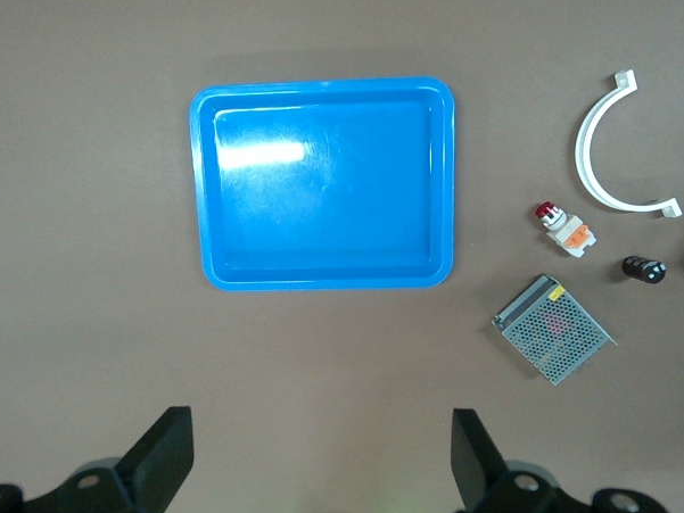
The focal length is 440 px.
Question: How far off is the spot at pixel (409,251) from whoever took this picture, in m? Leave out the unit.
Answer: 0.604

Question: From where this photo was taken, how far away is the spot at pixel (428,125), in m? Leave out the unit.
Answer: 0.575

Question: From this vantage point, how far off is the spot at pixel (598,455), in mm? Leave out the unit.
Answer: 642

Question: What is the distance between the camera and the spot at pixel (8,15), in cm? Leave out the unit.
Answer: 57.7

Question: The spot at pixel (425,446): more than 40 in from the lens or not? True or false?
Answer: False

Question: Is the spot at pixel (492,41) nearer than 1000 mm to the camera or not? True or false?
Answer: True

